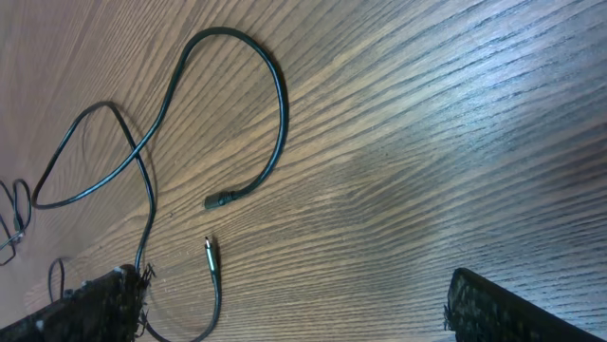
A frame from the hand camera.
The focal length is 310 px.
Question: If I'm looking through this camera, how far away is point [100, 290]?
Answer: 7.3 centimeters, roughly.

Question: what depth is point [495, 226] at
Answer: The camera is 14.5 centimeters from point [495, 226].

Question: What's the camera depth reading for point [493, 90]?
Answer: 13.7 centimeters or so.

